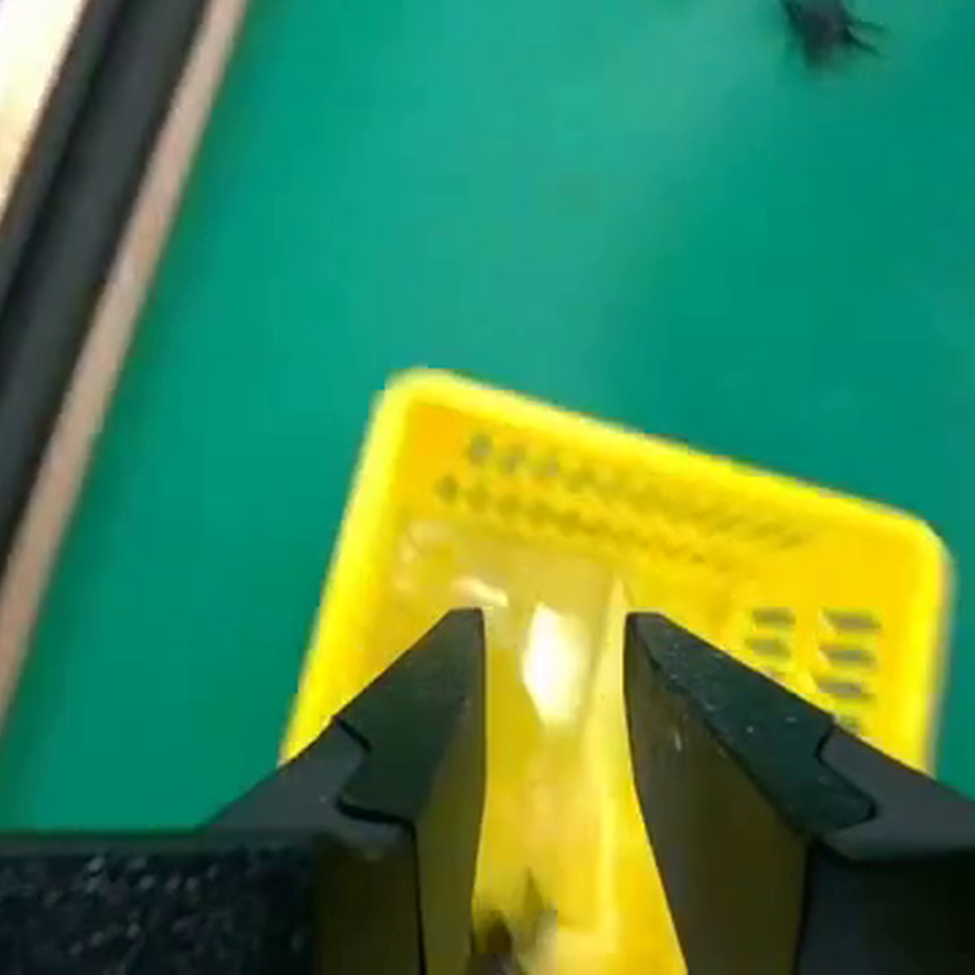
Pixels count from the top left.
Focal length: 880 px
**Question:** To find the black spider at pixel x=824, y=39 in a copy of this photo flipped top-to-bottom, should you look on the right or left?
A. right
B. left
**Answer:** A. right

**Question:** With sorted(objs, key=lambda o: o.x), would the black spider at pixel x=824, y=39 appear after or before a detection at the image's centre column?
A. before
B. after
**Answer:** B. after

